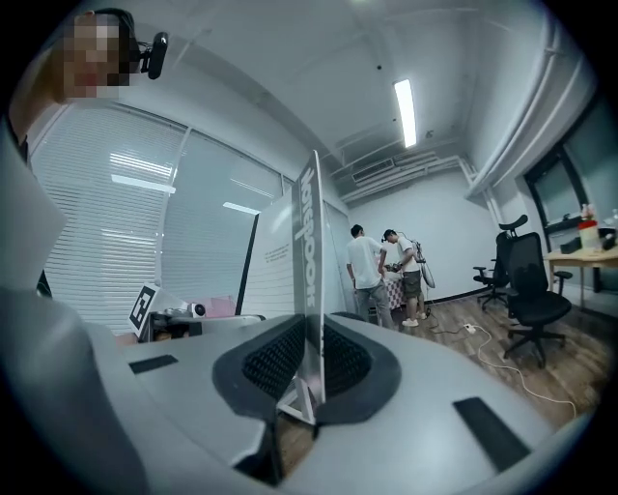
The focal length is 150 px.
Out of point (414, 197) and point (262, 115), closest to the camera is point (262, 115).
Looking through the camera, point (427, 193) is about 2.6 metres away.
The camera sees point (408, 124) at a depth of 1.4 metres.
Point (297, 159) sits 2.1 metres from the camera.
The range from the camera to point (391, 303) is 2.1 metres.
